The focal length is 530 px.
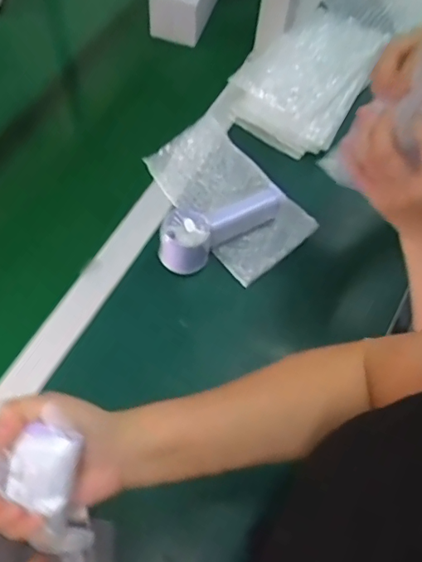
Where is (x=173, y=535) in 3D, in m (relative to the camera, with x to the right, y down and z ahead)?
(-0.035, 0.237, 0.489)

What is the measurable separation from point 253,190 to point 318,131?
4.69 inches

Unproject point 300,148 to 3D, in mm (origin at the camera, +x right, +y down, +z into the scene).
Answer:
(118, -175, 706)

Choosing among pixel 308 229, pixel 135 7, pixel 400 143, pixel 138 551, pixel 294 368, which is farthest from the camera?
pixel 135 7

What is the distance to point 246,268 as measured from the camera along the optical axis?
2.026 feet

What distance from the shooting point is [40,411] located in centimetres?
29.8

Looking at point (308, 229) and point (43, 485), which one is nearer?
point (43, 485)

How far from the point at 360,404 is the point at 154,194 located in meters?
0.407

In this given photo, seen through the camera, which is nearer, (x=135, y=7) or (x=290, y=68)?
(x=290, y=68)

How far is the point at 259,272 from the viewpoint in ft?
2.017

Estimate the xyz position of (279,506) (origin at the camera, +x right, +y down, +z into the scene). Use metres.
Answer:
(0.053, 0.174, 0.409)

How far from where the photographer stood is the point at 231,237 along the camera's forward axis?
637mm

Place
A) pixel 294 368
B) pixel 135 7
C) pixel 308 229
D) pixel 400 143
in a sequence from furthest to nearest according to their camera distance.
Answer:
pixel 135 7 → pixel 308 229 → pixel 400 143 → pixel 294 368

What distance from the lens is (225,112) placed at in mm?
717

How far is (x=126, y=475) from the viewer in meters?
0.336

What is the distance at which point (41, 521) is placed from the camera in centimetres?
30.9

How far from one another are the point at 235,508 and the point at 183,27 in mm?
665

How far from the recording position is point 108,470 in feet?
1.081

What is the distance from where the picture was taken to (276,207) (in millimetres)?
656

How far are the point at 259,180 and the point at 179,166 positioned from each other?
10.4cm

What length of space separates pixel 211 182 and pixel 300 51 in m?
0.233

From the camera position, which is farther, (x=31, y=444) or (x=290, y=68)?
(x=290, y=68)

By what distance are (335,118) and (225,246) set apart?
229mm
